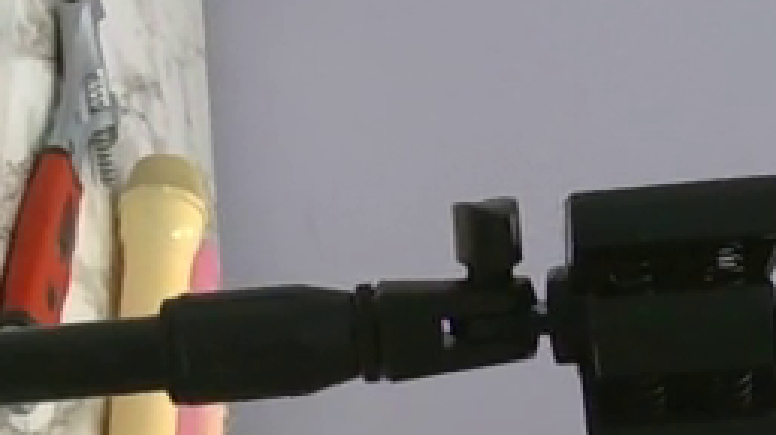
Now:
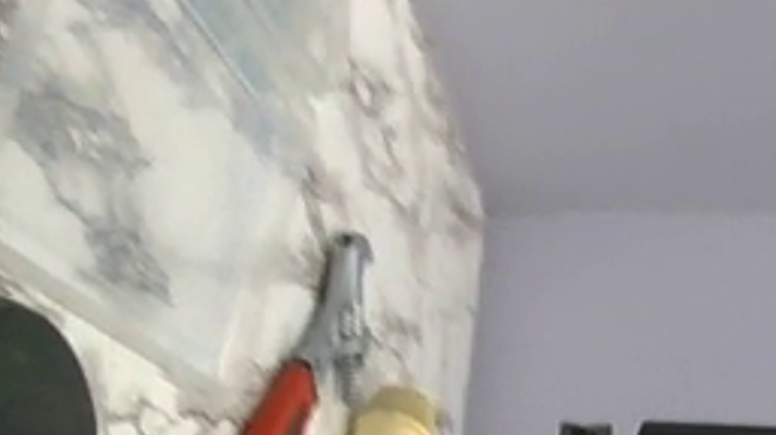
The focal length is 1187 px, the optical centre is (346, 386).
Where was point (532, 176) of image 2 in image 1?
out of view
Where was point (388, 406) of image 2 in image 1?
[152, 180]
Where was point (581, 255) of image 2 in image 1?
out of view
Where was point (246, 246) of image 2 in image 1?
out of view
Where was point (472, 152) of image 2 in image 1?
out of view
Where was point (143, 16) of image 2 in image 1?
out of view
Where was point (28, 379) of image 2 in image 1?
out of view
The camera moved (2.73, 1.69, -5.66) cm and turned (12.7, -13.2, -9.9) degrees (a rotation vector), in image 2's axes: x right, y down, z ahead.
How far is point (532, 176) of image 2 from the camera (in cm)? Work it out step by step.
Match in image 1: out of view, so can't triangulate
Depth ≈ 103.2 cm
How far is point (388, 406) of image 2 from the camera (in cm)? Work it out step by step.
Match in image 1: (152, 180)
Lens distortion: small
With the camera's turn undone = (152, 180) rotated by (-12.7, 13.2, 9.9) degrees = (443, 440)
Shift in x = 443 - 388 = 55 px
Pixels from centre = 443 - 346 = 97 px
Depth = (focal length × move right - pixels from centre × move ahead) / shift = (1187 × 2.73 - 97 × (-5.66)) / 55 = (3240.51 - (-549.02)) / 55 = 3789.53 / 55 = 68.9 cm
